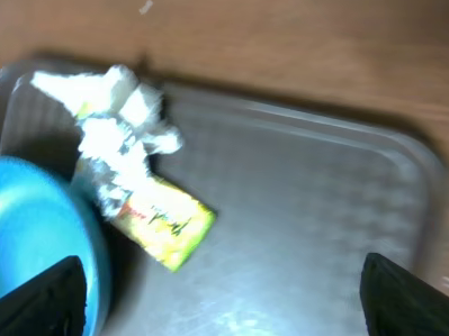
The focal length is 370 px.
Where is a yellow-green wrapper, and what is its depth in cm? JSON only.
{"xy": [164, 219], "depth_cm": 30.3}
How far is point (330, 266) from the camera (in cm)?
26.6
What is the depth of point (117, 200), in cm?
30.9
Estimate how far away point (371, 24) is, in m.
0.264
